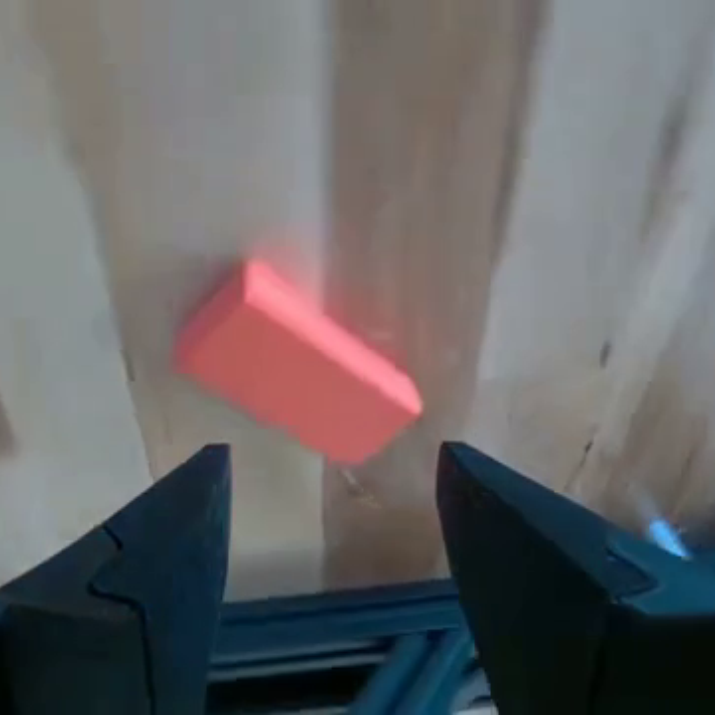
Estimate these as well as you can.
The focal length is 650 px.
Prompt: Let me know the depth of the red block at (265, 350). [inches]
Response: I'd say 6.2in.

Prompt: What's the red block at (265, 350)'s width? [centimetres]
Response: About 3.2cm, judging by the image.

